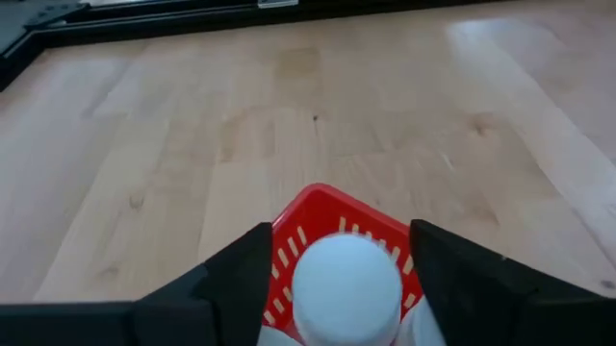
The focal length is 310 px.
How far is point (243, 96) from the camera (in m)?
0.290
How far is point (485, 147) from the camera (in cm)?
22.9
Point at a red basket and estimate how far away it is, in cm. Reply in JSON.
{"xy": [323, 211], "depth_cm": 15.0}
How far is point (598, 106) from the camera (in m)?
0.247
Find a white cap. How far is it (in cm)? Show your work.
Pixel: (347, 283)
Edges: (293, 290), (401, 290)
Apparent size = 401 − 293 = 108 px
True size ≈ 3.4 cm
Distance from the camera = focal length × true size ÷ apparent size = 310 × 3.4 ÷ 108 = 9.8 cm
